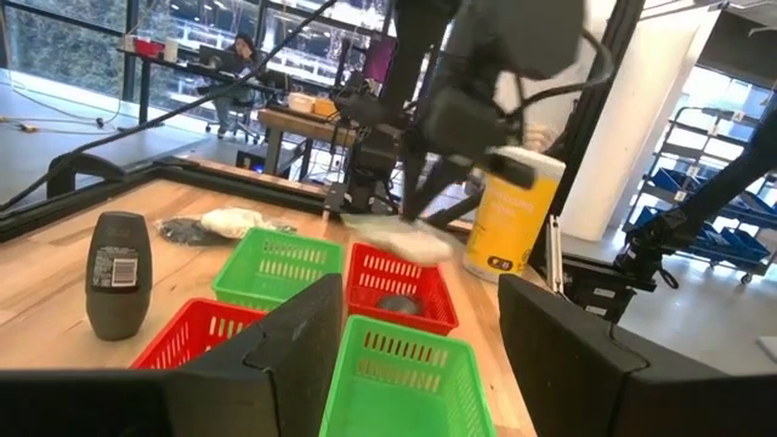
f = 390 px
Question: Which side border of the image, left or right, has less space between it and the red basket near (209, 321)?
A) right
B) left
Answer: B) left

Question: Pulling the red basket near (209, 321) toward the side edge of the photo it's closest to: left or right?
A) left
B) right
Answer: A) left

